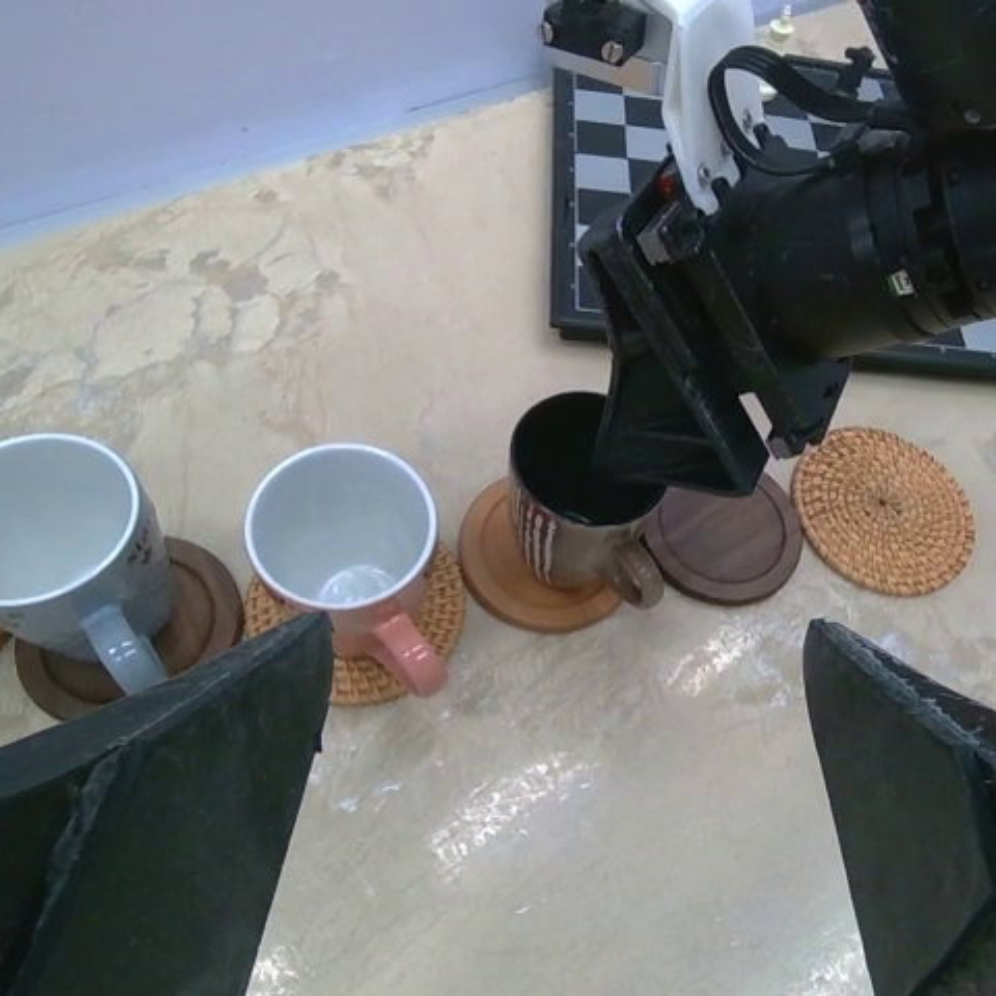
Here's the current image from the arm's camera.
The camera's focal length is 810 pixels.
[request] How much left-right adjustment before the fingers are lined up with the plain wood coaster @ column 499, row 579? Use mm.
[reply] Approximately 45 millimetres to the left.
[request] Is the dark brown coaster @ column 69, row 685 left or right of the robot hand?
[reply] From what I can see, left.
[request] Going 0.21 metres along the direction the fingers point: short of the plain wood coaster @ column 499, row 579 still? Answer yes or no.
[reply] no
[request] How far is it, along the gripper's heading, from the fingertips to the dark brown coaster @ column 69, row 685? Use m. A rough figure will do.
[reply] Something like 0.09 metres.
